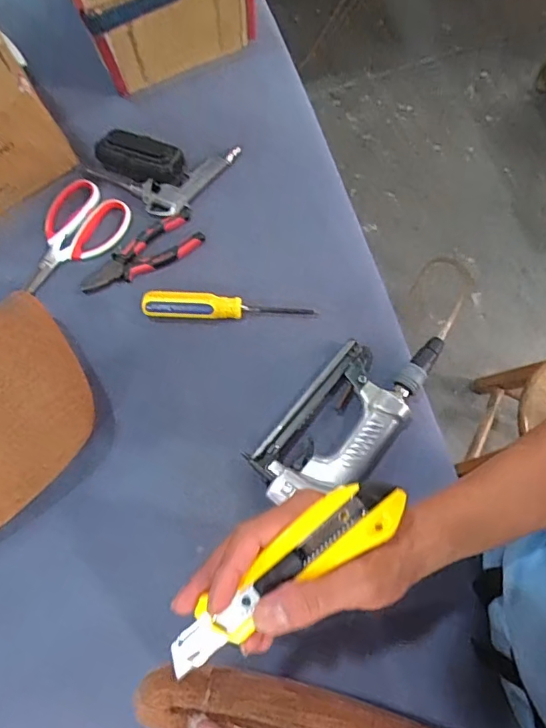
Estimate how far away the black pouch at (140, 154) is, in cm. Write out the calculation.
Opposite edges: (94, 147), (185, 170)
True span across the line of sight: about 12.0 cm
Span in the image = sqrt((185 - 94)^2 + (170 - 147)^2) = 94 px
Focal length: about 510 px
Depth = focal length * true span / span in the image = 510 * 12.0 / 94 = 65.1 cm
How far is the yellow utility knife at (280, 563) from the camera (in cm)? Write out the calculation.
Opposite edges: (170, 652), (402, 489)
True span across the line of sight: about 16.3 cm
Span in the image = sqrt((402 - 170)^2 + (652 - 489)^2) = 284 px
Depth = focal length * true span / span in the image = 510 * 16.3 / 284 = 29.3 cm
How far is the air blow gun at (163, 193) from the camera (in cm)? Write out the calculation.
Opposite edges: (86, 172), (242, 150)
True span across the line of sight: about 20.0 cm
Span in the image = sqrt((242 - 86)^2 + (172 - 150)^2) = 158 px
Depth = focal length * true span / span in the image = 510 * 20.0 / 158 = 64.6 cm
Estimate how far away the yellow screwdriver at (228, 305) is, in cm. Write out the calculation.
Opposite edges: (140, 304), (314, 310)
True span across the line of sight: about 20.2 cm
Span in the image = sqrt((314 - 140)^2 + (310 - 304)^2) = 174 px
Depth = focal length * true span / span in the image = 510 * 20.2 / 174 = 59.2 cm
